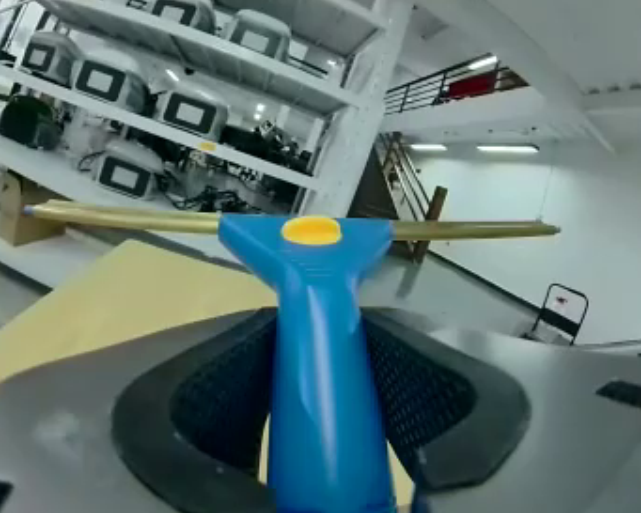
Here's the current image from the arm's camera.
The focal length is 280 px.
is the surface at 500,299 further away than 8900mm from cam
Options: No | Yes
No
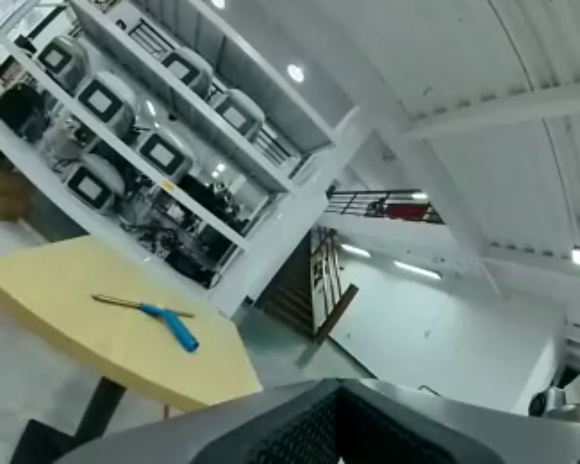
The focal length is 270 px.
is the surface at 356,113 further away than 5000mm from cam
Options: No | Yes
No
